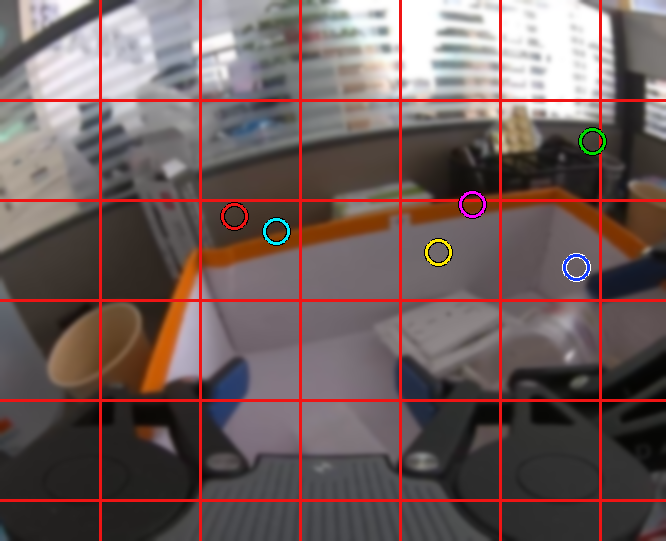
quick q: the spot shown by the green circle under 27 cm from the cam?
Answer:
nope
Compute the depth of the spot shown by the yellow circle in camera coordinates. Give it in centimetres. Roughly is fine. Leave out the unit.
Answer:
24
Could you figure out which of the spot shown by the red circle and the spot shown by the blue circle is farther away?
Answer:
spot shown by the red circle
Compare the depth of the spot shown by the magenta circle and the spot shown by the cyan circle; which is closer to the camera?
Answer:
spot shown by the magenta circle
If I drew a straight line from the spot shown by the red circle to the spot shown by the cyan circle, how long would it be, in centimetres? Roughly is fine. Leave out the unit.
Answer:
5
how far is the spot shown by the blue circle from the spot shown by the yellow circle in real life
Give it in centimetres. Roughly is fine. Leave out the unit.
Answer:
12
